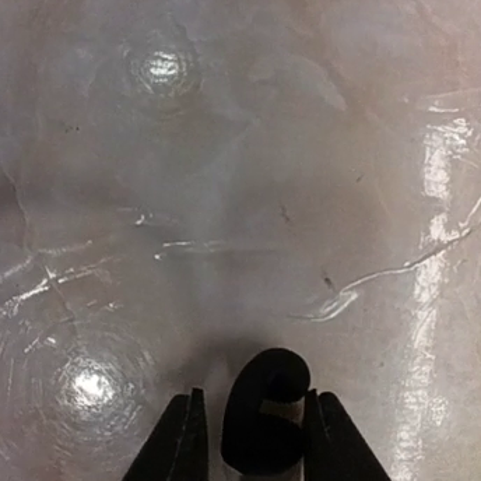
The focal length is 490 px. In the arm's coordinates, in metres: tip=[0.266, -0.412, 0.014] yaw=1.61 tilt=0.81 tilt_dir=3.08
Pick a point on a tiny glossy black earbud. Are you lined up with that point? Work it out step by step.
Tiny glossy black earbud: at (263, 443)
Going straight down, the gripper lands at: (252, 410)
Gap right in the picture ≈ 0.002 m
Gap up in the picture ≈ -0.008 m
Picture right, in the arm's axes = (cos(yaw), sin(yaw)) = (cos(1.61), sin(1.61)) = (-0.039, 0.999)
Picture up, in the arm's axes = (-sin(yaw), cos(yaw)) = (-0.999, -0.039)
Move = gap right * picture right + gap up * picture up = 0.002 * (-0.039, 0.999) + (-0.008) * (-0.999, -0.039) = (0.008, 0.002) m
Target = tip + move = (0.266, -0.412) + (0.008, 0.002) = (0.274, -0.410) m
Distance to move = sqrt(0.008^2 + 0.002^2) = 0.008 m
Lined up (within 0.02 m)? 0.008 < 0.02, so yes
